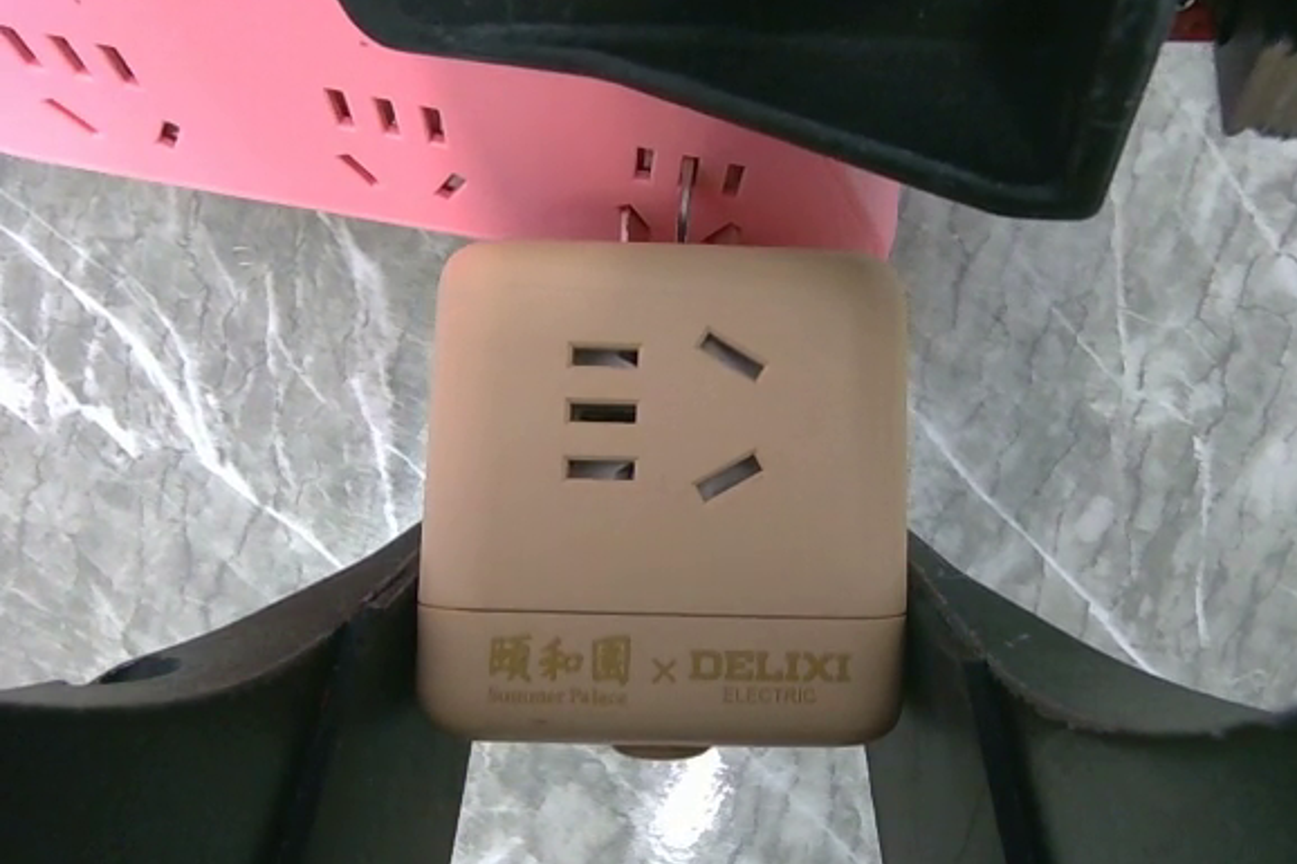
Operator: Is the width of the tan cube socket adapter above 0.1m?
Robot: No
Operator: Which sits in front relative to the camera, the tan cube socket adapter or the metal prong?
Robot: tan cube socket adapter
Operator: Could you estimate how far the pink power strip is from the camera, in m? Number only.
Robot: 0.12
